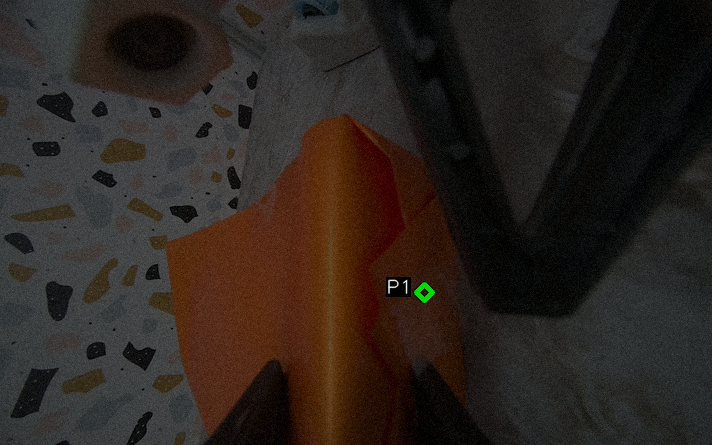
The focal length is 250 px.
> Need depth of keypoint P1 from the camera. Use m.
Depth: 0.094 meters.
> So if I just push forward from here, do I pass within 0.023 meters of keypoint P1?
No.
